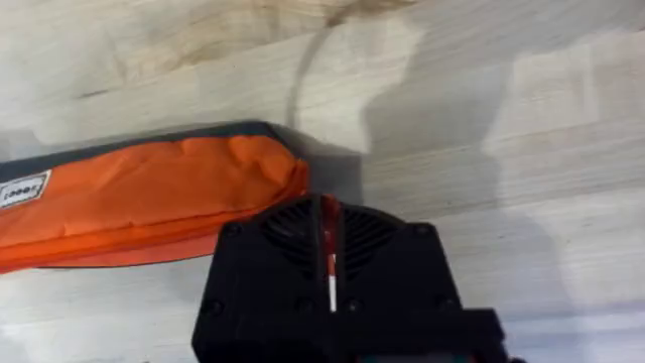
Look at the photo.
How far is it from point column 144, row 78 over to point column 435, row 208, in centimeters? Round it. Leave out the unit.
22
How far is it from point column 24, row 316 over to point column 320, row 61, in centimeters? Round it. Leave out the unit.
36
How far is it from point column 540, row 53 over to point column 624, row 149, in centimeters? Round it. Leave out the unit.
8
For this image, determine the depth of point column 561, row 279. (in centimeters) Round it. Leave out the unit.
25
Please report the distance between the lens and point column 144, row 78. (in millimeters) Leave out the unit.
260
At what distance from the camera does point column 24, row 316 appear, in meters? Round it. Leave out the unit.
0.34
